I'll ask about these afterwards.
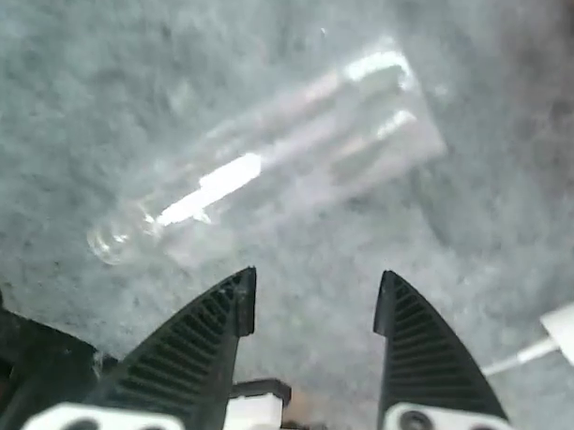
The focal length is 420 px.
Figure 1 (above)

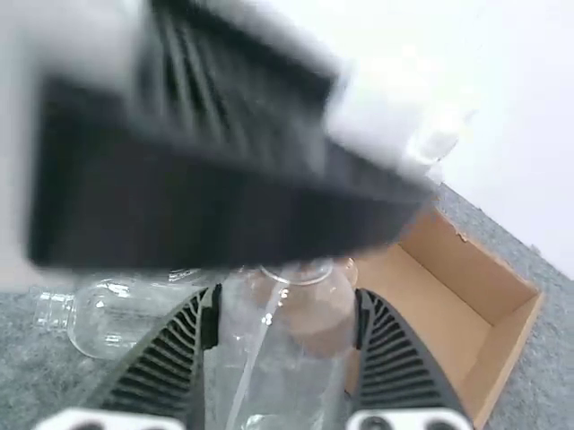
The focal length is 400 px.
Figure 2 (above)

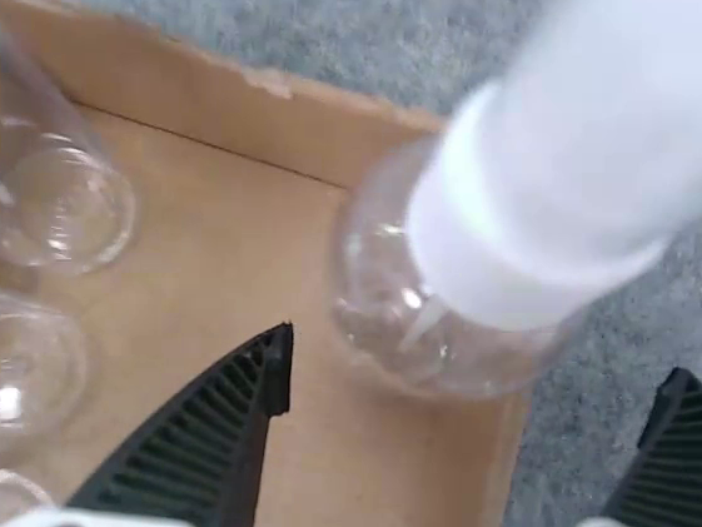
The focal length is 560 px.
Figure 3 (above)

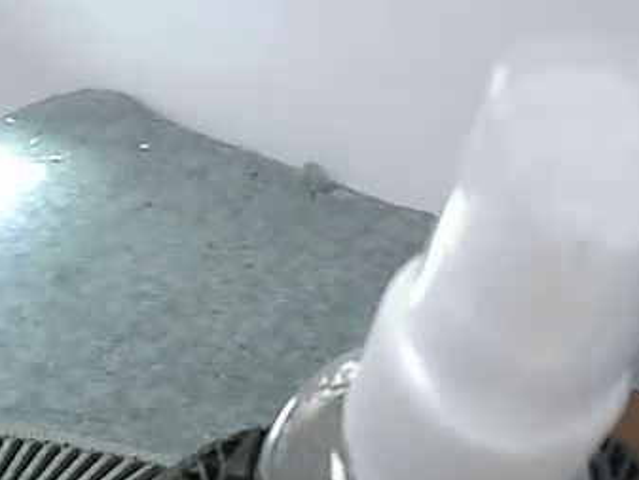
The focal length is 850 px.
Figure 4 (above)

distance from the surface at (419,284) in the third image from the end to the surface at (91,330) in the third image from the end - 24.8 centimetres
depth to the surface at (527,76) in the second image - 40.5 centimetres
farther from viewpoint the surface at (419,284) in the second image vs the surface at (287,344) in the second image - The surface at (419,284) in the second image
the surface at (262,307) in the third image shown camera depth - 18.9 centimetres
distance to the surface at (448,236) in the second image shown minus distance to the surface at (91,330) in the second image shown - 11.2 centimetres
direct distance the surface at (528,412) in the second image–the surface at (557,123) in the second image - 27.5 centimetres
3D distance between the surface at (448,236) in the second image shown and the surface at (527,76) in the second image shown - 19.9 centimetres
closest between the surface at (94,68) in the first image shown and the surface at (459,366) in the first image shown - The surface at (459,366) in the first image shown
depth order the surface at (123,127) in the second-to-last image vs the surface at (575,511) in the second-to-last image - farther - The surface at (123,127) in the second-to-last image
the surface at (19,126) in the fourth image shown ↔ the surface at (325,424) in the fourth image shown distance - 70.4 centimetres
